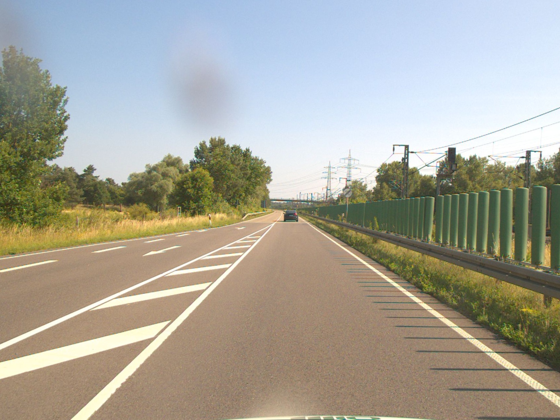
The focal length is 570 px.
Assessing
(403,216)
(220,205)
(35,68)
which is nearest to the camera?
(403,216)

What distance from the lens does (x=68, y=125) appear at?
26.8 metres

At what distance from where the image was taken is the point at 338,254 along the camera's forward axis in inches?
752

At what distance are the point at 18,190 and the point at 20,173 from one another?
1900 mm

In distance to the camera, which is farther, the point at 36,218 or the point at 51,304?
the point at 36,218

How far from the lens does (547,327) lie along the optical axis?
6.88 meters

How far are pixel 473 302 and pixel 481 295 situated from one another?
1.64 ft

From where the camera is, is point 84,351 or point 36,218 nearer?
point 84,351

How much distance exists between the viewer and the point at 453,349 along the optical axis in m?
6.27

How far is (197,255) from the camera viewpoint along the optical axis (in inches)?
729

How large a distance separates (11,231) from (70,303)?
1634 centimetres

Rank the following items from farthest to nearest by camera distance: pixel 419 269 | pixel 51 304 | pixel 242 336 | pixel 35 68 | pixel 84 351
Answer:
pixel 35 68 → pixel 419 269 → pixel 51 304 → pixel 242 336 → pixel 84 351

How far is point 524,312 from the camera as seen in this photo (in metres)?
7.70

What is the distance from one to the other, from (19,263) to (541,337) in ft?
44.9

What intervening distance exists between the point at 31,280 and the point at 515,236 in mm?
9537

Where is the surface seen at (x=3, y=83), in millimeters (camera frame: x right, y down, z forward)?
(-10998, -4795, 23011)

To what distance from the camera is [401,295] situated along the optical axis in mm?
10128

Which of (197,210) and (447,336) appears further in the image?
(197,210)

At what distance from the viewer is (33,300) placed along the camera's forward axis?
375 inches

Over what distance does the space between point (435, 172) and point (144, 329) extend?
44192 millimetres

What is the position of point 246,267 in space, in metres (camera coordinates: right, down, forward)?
(-0.86, 1.43, 14.85)

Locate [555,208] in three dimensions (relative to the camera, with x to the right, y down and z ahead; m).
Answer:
(4.08, -0.03, 8.19)

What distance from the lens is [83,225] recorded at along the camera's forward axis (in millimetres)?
29846
